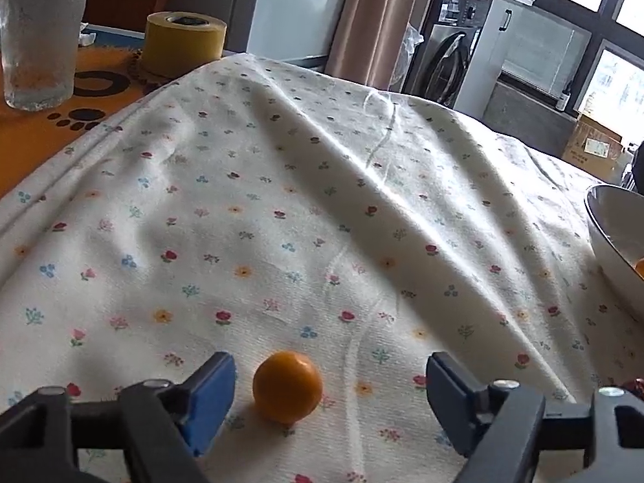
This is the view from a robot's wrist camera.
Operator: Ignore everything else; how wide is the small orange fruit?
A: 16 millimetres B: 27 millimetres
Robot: B
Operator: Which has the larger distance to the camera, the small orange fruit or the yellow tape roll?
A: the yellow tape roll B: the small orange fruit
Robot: A
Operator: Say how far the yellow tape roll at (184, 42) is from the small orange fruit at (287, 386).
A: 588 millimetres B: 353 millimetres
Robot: B
